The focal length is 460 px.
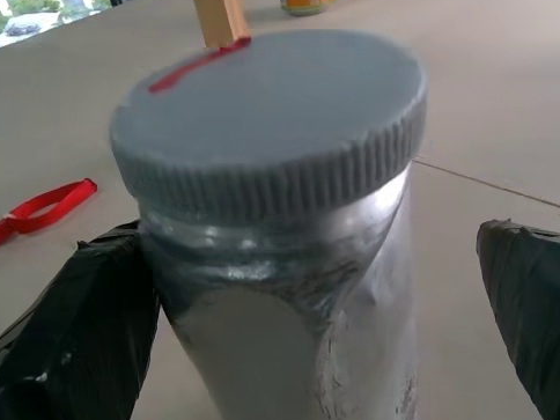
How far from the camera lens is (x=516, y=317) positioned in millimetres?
83

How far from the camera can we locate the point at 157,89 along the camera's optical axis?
0.250 ft

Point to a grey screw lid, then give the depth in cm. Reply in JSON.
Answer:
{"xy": [272, 120], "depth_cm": 6.2}

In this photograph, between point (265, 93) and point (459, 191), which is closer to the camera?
point (265, 93)

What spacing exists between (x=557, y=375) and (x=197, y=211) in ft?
0.199

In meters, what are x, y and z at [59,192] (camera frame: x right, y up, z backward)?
(-0.125, 0.010, -0.257)

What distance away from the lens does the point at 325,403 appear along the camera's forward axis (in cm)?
7.6

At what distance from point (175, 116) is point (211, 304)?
2.9 cm

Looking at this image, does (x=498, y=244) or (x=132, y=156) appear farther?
(x=498, y=244)

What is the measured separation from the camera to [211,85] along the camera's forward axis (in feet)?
0.245

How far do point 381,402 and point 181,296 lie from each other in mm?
44

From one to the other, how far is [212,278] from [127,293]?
0.056 feet

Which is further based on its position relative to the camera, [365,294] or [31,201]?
[31,201]

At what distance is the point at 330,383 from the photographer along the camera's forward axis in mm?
73

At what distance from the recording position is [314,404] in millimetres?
77

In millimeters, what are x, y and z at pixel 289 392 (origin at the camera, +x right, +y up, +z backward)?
(2, -30, -75)

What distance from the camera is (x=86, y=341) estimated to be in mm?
61

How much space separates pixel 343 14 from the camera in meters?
0.457
